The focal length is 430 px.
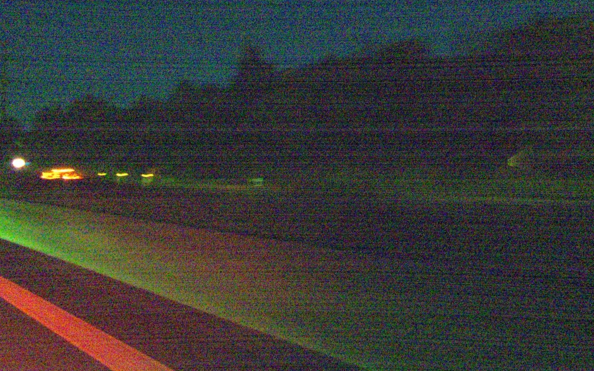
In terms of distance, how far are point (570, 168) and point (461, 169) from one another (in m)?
5.36

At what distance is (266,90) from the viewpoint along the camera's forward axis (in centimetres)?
4519

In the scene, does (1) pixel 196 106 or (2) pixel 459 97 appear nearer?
(2) pixel 459 97

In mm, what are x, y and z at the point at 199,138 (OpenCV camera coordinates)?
(-11107, -5232, 47994)

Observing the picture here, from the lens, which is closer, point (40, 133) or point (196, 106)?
point (196, 106)

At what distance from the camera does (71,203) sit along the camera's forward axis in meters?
7.28

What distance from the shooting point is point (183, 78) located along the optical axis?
52.6 meters

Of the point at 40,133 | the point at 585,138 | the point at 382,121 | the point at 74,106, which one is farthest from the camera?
the point at 40,133

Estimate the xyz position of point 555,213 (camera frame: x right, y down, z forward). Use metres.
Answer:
(2.00, 0.20, 3.37)

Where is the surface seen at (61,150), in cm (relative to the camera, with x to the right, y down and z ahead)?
(-3752, -550, 6654)

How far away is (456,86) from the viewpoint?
26.8 m

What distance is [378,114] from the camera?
32.2 m

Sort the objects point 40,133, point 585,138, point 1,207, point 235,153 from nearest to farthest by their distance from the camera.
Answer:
point 1,207 → point 585,138 → point 235,153 → point 40,133

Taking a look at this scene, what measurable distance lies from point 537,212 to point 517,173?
72.8ft

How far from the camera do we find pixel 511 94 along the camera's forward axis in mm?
24551

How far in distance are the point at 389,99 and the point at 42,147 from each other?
63.6 m

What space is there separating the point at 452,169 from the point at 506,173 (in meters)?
2.97

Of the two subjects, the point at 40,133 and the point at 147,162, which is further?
the point at 40,133

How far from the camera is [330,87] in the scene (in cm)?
3770

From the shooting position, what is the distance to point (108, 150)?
207ft

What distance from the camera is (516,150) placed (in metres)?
25.3

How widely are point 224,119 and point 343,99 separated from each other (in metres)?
17.4

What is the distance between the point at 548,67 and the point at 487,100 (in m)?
3.45
